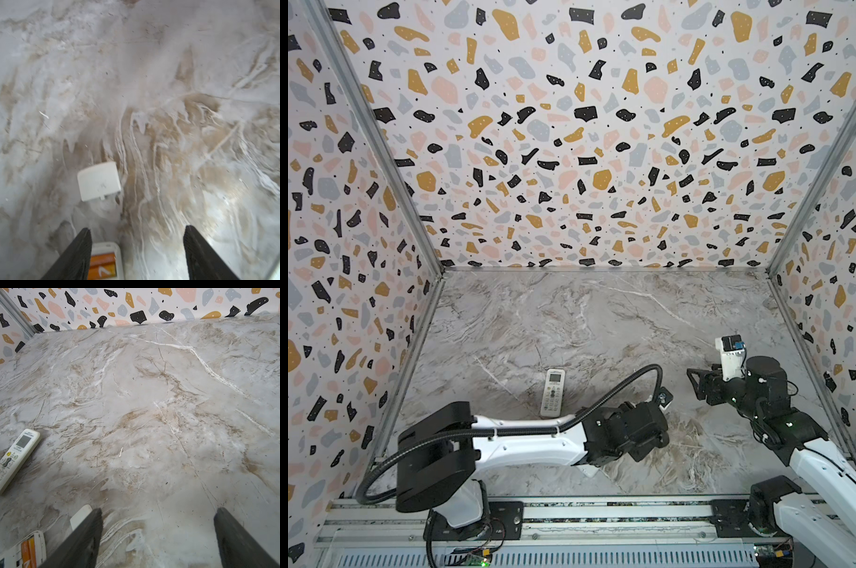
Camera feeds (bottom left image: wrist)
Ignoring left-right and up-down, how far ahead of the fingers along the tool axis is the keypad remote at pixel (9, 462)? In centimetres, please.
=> 19.0 centimetres
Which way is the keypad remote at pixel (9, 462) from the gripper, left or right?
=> left
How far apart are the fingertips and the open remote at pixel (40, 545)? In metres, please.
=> 0.250 metres
